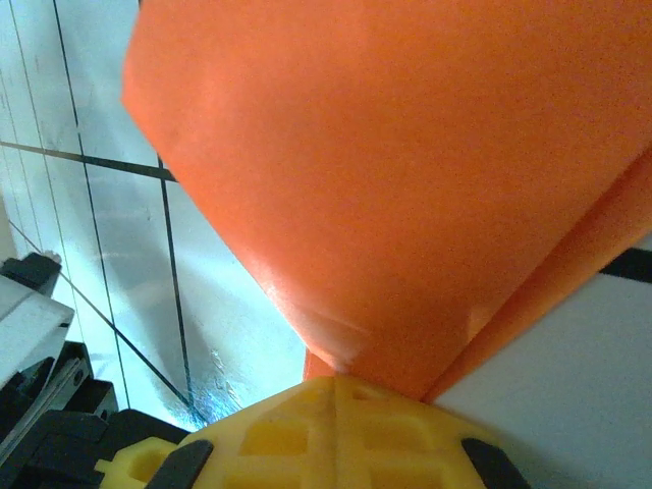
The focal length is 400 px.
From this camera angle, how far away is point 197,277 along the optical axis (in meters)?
0.140

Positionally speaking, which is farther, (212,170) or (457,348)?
(212,170)

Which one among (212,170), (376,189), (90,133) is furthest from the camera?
(90,133)

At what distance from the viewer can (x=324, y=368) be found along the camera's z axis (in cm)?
9.5

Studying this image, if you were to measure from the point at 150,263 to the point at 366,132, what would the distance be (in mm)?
134

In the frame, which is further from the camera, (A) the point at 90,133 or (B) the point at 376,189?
(A) the point at 90,133

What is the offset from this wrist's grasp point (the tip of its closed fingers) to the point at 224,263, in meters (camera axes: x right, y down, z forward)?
(-0.033, -0.030, 0.030)

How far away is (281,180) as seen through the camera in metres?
0.084

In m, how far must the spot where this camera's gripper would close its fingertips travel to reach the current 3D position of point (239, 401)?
0.057

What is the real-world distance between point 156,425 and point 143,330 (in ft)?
0.241

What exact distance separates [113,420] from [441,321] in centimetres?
12.0

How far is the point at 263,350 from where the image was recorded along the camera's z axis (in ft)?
0.386

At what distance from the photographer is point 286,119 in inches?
3.08

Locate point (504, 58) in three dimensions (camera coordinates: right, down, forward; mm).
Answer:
(23, -24, 51)

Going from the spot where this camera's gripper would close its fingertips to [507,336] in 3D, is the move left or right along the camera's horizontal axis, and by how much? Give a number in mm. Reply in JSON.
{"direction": "right", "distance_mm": 26}

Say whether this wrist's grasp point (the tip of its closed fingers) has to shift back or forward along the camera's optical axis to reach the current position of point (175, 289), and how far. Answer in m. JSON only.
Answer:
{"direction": "forward", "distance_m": 0.063}

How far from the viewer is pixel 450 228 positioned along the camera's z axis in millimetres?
62

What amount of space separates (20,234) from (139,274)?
1.256ft

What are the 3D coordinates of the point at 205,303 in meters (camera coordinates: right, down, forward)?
(-0.042, 0.019, 0.140)

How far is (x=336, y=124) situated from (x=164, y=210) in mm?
99

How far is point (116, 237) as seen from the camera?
197 mm

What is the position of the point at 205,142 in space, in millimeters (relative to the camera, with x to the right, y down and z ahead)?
(-31, -27, 102)

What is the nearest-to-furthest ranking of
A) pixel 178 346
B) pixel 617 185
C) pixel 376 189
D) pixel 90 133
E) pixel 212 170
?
pixel 617 185, pixel 376 189, pixel 212 170, pixel 178 346, pixel 90 133

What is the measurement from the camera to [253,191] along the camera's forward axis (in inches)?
3.61

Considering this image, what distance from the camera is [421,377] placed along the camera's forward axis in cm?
7.7

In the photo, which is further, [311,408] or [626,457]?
[311,408]

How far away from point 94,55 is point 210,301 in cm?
11.7
